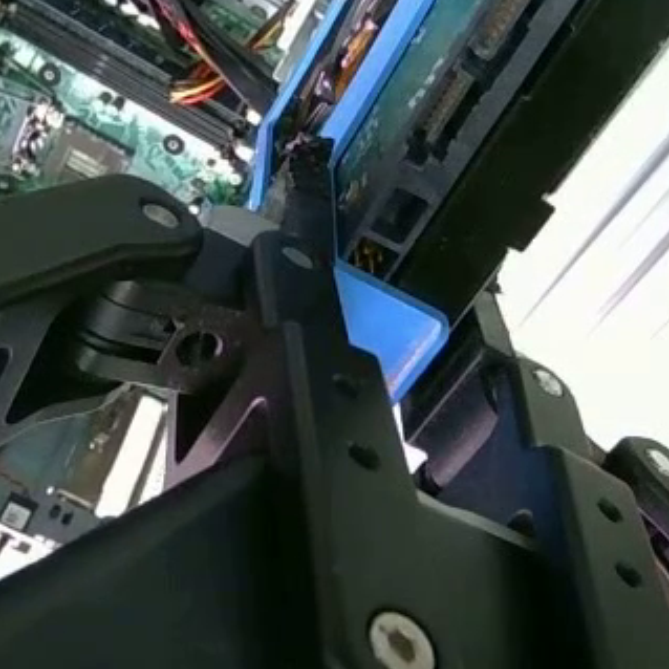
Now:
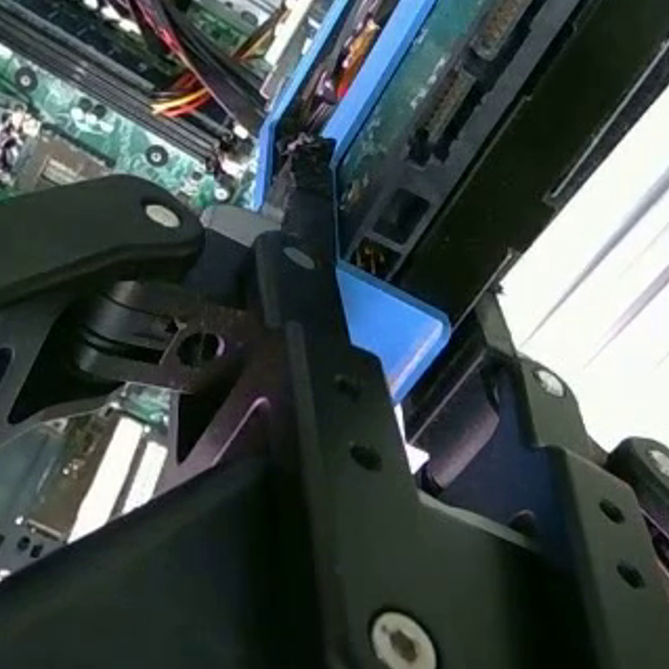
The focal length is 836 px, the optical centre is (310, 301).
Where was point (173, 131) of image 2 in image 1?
[188, 120]
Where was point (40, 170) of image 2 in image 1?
[63, 161]
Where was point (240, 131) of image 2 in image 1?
[252, 117]
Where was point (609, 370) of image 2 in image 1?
[607, 342]
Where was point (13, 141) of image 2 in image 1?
[38, 133]
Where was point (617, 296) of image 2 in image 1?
[613, 271]
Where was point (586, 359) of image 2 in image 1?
[585, 332]
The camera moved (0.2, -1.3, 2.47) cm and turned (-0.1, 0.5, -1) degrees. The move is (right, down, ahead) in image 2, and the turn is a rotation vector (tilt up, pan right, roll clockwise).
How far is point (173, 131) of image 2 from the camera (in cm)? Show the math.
In image 1: (188, 120)
Lens distortion: small
With the camera's turn undone = (188, 120) rotated by (0.1, -0.5, 1) degrees = (184, 116)
Disparity in y = 116 - 131 = -15 px
Pixels from centre = 116 - 301 = -185 px
Depth = (focal length * move down - pixels from centre * move ahead) / disparity = (836 * (-1.3) - (-185) * 2.47) / (-15) = (-1086.8 - (-456.95)) / (-15) = -629.85 / (-15) = 42.0 cm
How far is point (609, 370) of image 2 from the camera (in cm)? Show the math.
In image 1: (607, 342)
Lens distortion: small
With the camera's turn undone = (607, 342) rotated by (0.1, -0.5, 1) degrees = (598, 346)
Disparity in y = 346 - 370 = -24 px
Pixels from centre = 346 - 301 = 45 px
Depth = (focal length * move down - pixels from centre * move ahead) / disparity = (836 * (-1.3) - 45 * 2.47) / (-24) = (-1086.8 - 111.15) / (-24) = -1197.95 / (-24) = 49.9 cm
